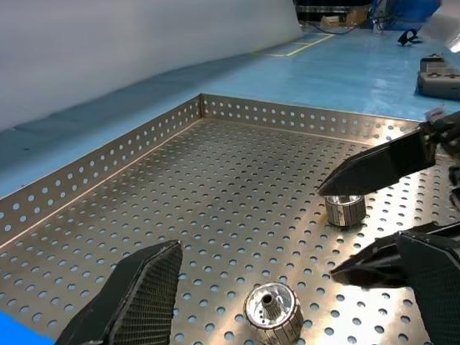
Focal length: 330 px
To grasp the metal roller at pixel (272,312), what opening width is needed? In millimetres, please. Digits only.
36
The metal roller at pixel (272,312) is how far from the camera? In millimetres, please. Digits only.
212
